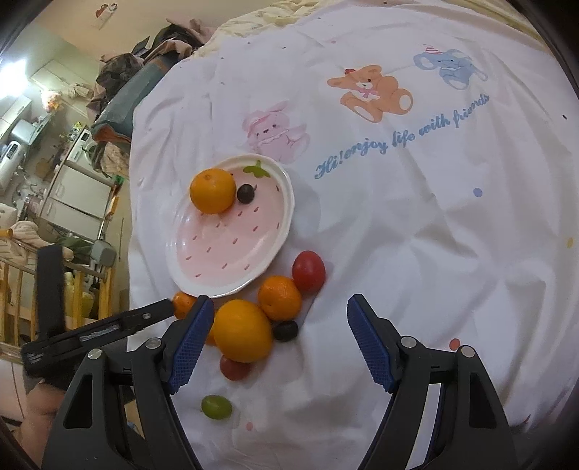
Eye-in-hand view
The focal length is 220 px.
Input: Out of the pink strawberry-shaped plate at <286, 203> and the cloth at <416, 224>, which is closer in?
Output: The cloth
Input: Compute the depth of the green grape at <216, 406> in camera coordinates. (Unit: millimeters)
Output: Around 179 mm
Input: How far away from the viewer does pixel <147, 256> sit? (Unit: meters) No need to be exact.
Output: Around 0.31 m
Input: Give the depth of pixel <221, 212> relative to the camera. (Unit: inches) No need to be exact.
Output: Around 12 in
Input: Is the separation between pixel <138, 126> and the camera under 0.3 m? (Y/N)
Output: N
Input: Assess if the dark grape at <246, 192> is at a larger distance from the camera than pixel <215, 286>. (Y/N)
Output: Y
